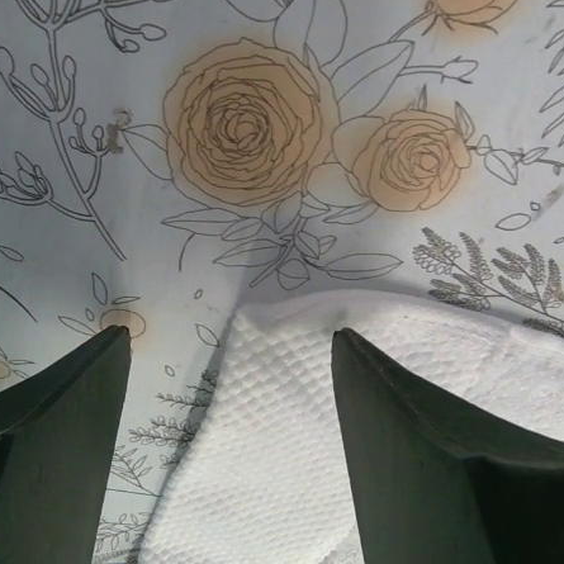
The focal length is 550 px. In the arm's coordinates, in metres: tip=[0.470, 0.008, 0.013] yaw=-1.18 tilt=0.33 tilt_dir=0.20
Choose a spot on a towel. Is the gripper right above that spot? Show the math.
Towel: pixel (254, 507)
Where the gripper would land: (228, 318)
Error right in the image ≈ 0.009 m
Error up in the image ≈ -0.089 m
Image right, in the arm's axes = (cos(yaw), sin(yaw)) = (cos(-1.18), sin(-1.18)) = (0.381, -0.925)
Image up, in the arm's axes = (-sin(yaw), cos(yaw)) = (0.925, 0.381)
Move = error right × image right + error up × image up = 0.009 × (0.381, -0.925) + (-0.089) × (0.925, 0.381) = (-0.079, -0.042) m
Goal = tip + move = (0.470, 0.008) + (-0.079, -0.042) = (0.391, -0.034) m
Length of the move = √((-0.079)² + (-0.042)²) = 0.089 m
Lined up (within 0.02 m)? 0.089 ≥ 0.02, so no
